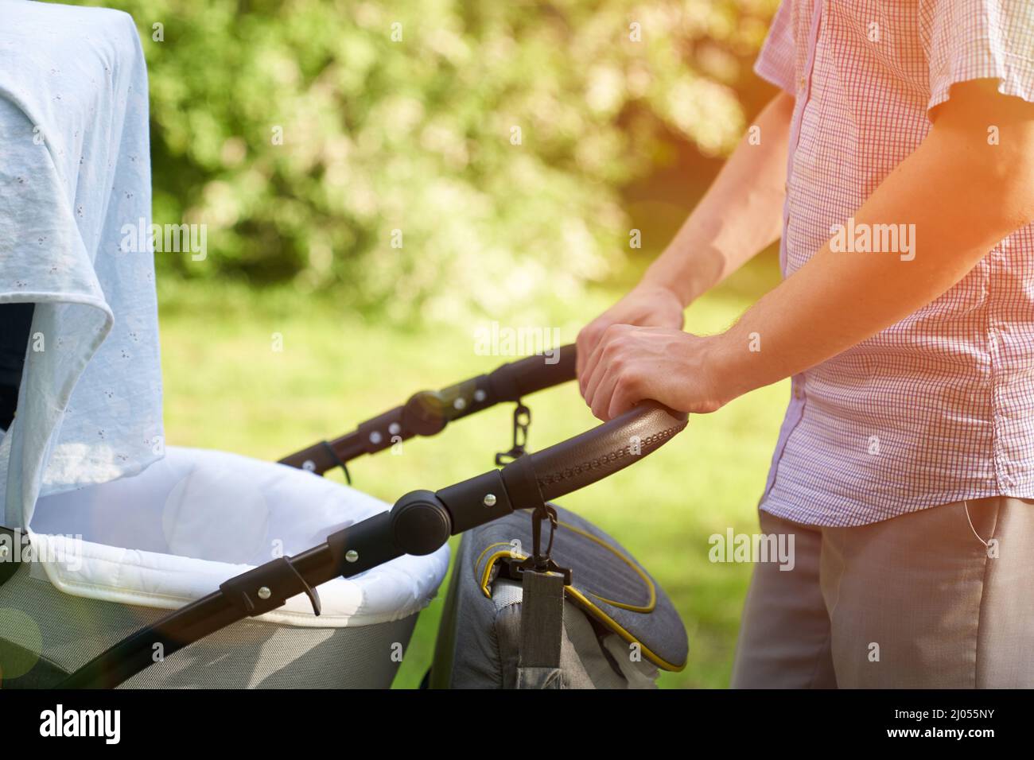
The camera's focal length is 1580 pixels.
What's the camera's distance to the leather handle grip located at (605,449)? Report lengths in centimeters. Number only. 101.5
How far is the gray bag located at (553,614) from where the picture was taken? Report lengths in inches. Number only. 41.8
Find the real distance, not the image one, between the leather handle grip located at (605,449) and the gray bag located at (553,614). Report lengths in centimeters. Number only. 12.6
